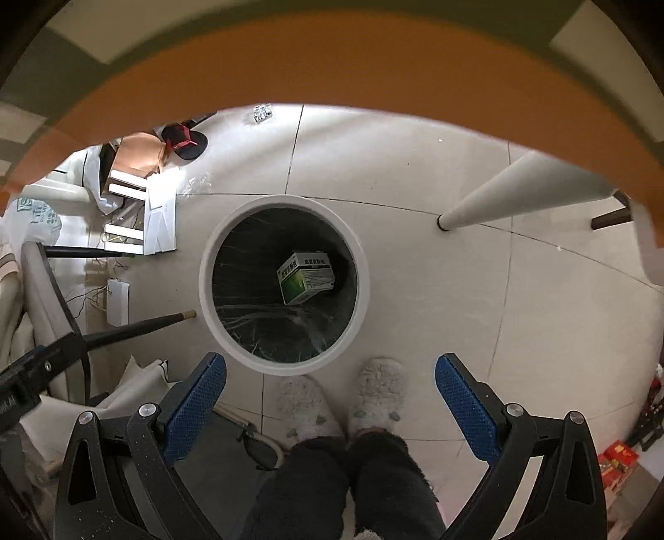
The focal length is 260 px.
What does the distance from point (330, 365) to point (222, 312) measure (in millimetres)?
318

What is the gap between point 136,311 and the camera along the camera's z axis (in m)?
0.661

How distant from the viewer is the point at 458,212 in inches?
16.82

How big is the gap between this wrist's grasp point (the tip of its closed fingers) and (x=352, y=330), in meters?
0.200

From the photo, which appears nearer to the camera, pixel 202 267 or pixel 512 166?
pixel 512 166

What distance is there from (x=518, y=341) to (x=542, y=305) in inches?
4.87

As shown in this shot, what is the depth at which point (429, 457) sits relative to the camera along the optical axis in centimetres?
56.7

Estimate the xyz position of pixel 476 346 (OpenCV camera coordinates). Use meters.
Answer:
(0.359, 0.157, 0.545)

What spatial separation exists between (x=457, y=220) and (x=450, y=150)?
235mm

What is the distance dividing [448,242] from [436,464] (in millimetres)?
629

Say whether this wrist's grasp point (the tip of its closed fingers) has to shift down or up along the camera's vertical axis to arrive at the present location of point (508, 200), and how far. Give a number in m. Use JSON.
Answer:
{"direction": "up", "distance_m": 0.138}

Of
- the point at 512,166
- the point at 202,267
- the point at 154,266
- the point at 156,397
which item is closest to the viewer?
the point at 512,166

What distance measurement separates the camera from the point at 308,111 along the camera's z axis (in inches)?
22.52

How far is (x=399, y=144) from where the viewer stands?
550 mm

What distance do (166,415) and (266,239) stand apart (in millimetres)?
377

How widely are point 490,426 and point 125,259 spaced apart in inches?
37.71

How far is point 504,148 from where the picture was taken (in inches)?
20.21

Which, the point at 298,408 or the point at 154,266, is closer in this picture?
the point at 298,408

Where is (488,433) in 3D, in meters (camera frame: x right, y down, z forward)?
(0.051, 0.049, 0.060)

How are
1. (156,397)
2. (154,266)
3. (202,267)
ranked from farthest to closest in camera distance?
(154,266) > (156,397) > (202,267)

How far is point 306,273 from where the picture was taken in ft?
1.456

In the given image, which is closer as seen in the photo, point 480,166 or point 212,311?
point 212,311

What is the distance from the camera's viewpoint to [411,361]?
0.565 m

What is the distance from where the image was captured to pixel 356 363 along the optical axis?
0.581m

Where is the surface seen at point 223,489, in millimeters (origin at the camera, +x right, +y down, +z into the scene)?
(-236, 455, 389)

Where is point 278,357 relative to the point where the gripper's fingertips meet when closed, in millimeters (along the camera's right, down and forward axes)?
(-77, 72, 227)

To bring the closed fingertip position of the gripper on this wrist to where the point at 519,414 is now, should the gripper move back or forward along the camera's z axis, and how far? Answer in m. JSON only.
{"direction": "back", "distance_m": 0.070}
